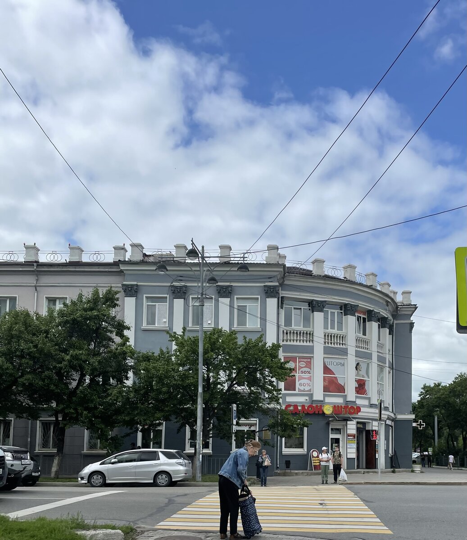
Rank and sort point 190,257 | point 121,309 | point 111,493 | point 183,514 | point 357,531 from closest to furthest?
point 357,531 < point 183,514 < point 111,493 < point 190,257 < point 121,309

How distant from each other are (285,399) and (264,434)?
13.9 ft

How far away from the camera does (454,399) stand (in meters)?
72.2

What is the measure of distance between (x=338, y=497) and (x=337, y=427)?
2352cm

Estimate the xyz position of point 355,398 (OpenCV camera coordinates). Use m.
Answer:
(7.13, 7.57, 43.25)

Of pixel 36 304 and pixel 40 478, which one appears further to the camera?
pixel 36 304

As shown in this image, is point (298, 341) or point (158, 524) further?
point (298, 341)

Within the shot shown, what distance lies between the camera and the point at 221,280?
4081 centimetres

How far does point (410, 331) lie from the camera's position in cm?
5281

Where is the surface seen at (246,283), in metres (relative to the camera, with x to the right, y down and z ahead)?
(0.72, 0.76, 40.78)

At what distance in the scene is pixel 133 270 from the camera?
40.8 metres

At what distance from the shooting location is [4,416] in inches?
1298

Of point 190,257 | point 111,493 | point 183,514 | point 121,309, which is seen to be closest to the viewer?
point 183,514

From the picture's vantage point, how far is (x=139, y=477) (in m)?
26.3

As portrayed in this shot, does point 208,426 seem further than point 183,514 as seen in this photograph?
Yes

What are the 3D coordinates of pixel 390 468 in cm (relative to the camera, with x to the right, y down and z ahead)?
(1053, 1329, 4941)

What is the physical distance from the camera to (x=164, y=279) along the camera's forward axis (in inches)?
1615

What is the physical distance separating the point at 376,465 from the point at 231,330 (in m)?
16.7

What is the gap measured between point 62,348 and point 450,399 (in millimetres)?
49508

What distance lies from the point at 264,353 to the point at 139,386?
585cm

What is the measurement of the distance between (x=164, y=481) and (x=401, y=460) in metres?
28.6

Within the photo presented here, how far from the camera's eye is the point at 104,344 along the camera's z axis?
112ft

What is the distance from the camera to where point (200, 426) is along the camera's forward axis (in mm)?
30891
